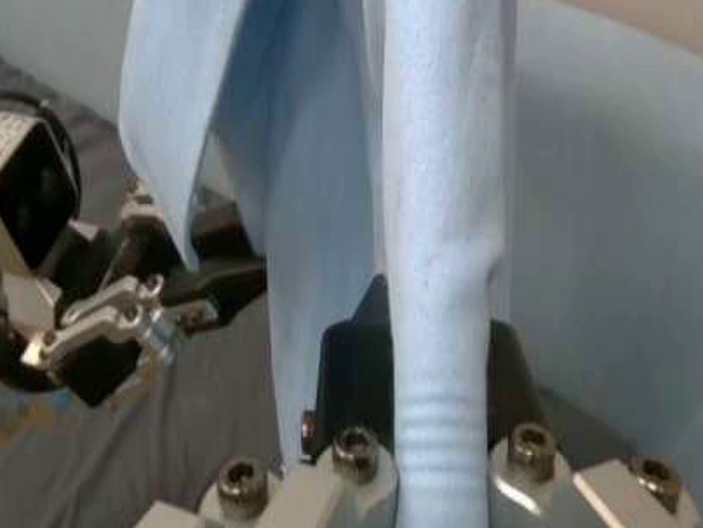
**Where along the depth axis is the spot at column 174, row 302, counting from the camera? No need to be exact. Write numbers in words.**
twenty-eight centimetres

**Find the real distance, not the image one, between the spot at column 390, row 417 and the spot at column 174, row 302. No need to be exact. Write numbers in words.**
twenty centimetres

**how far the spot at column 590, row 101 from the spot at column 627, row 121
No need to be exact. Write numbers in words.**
four centimetres

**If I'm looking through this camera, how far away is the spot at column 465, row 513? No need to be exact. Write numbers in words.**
nine centimetres

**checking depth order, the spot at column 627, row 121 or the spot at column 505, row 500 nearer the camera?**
the spot at column 505, row 500

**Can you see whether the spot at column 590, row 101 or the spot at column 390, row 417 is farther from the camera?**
the spot at column 590, row 101

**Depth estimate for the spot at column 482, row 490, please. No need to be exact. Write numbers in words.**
nine centimetres

